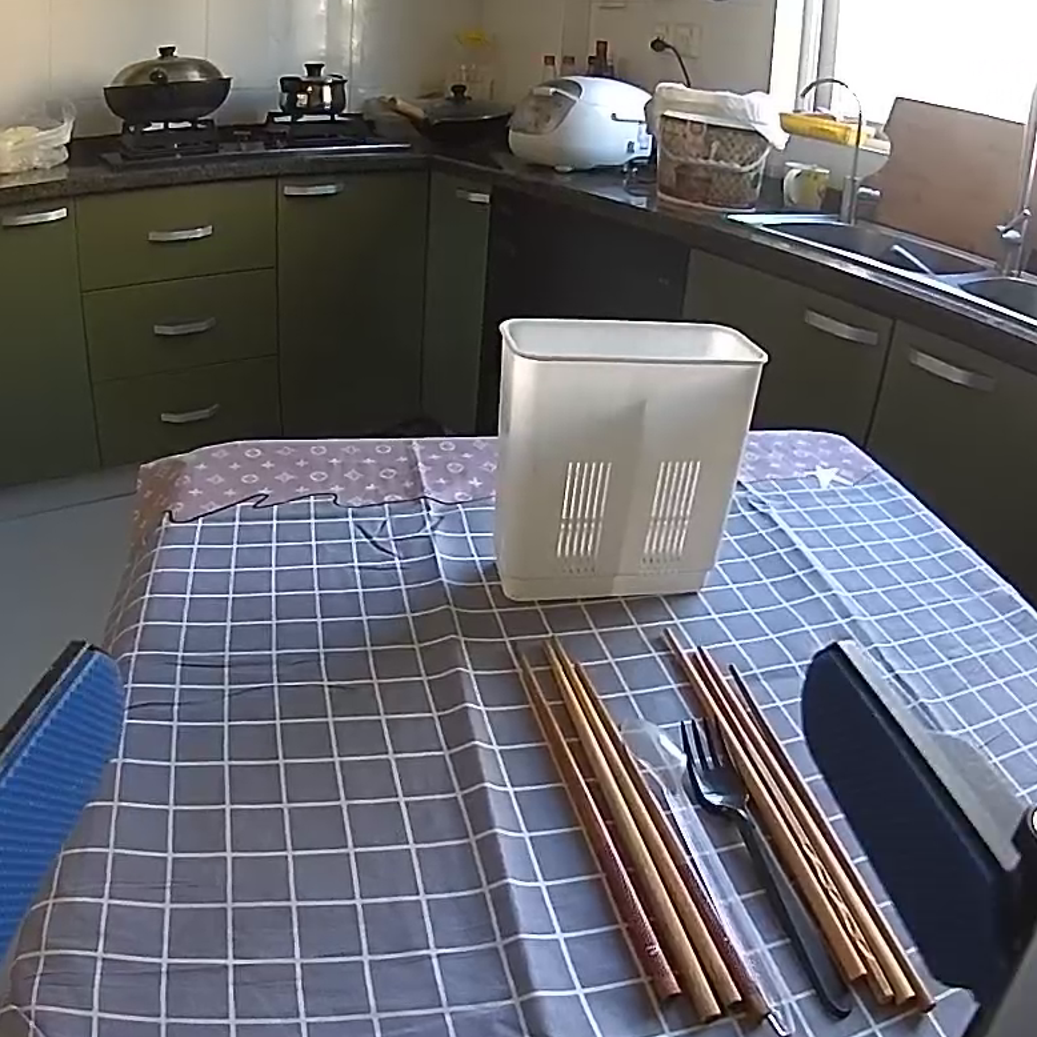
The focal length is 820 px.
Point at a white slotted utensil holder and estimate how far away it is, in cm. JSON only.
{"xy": [628, 465], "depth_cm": 45.1}
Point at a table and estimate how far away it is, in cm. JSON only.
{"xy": [308, 752], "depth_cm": 36.8}
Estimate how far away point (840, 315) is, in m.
1.070
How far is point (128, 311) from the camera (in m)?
1.752
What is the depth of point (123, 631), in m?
0.443
